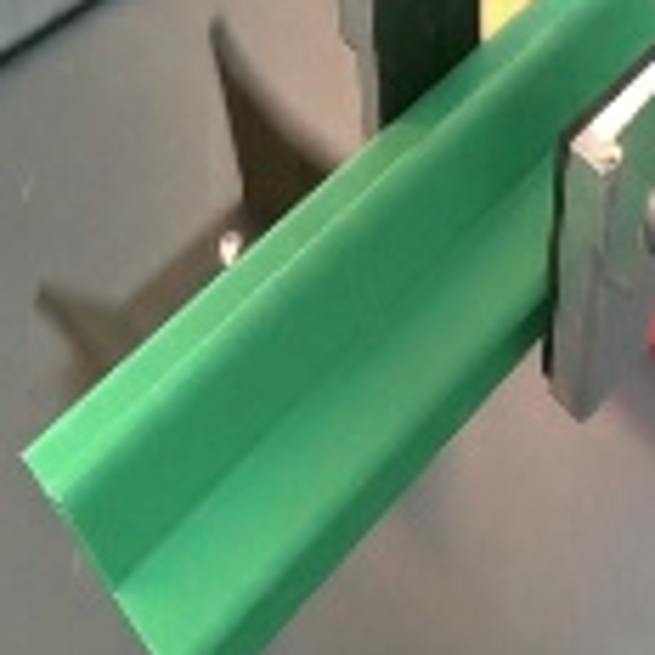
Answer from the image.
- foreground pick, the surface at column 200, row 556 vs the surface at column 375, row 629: the surface at column 200, row 556
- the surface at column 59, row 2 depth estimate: 0.523 metres
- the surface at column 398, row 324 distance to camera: 0.125 metres
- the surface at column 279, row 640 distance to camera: 0.312 metres
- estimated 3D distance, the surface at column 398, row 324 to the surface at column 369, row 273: 0.007 metres
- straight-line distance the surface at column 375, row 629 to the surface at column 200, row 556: 0.206 metres
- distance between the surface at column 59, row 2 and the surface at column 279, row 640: 0.328 metres
